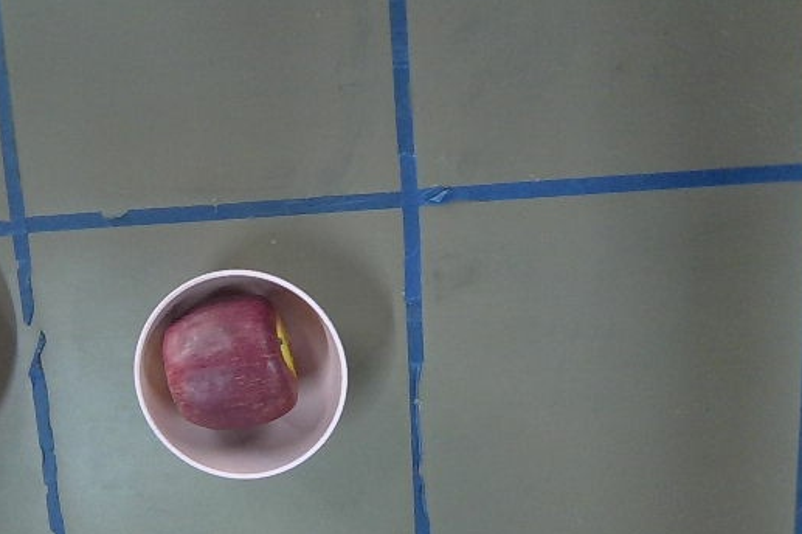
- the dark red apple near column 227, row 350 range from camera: 38.7 cm
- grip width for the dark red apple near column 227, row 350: 6.9 cm
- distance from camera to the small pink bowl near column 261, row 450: 43.0 cm
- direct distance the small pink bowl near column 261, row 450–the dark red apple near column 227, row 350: 7.7 cm
